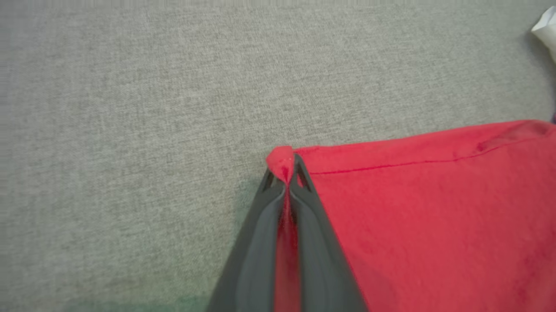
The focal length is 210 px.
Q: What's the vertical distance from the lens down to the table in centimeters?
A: 10.1 centimetres
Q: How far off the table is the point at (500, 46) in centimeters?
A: 0.0 centimetres
